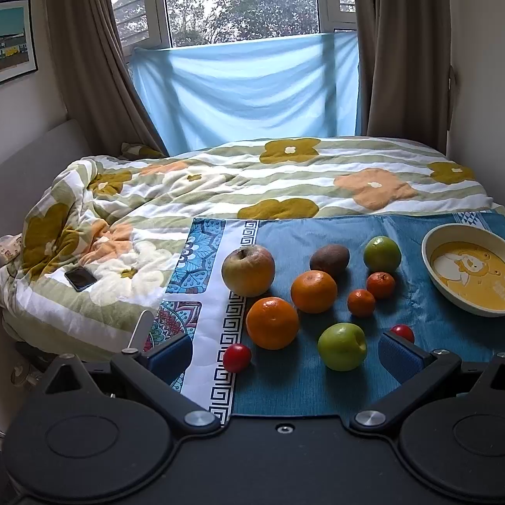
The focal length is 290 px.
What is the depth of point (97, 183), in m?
1.106
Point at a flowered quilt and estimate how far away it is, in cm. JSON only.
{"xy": [290, 179], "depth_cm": 107.1}
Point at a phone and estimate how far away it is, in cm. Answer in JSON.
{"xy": [80, 278], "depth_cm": 76.3}
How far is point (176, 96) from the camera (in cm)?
142.4
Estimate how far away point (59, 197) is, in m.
0.797
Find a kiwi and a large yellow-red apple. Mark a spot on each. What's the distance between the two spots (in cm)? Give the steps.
Kiwi: pixel (329, 260), depth ≈ 40.9 cm
Large yellow-red apple: pixel (248, 270), depth ≈ 37.4 cm
Offset in the image plane ≈ 11.1 cm
Depth offset = 40.9 - 37.4 = 3.5 cm
Total distance = √(offset in the image plane² + depth offset²) = √(11.1² + 3.5²) = 11.6 cm
